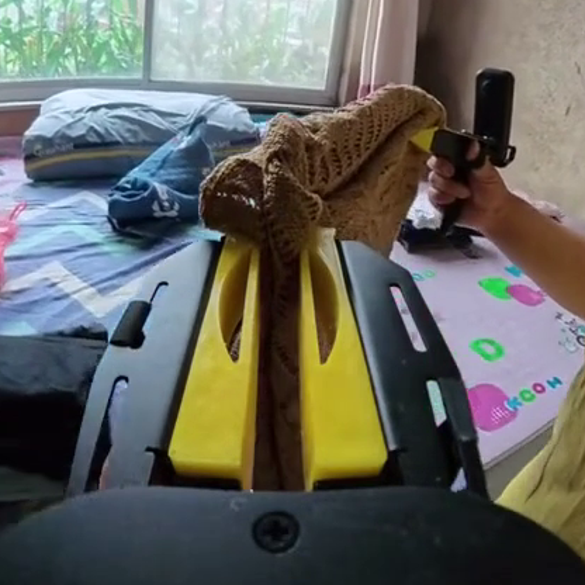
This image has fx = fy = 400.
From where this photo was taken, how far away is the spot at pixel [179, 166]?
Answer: about 1.28 m
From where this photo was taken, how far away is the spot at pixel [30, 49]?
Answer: about 1.91 m
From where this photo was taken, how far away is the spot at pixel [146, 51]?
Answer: about 2.11 m
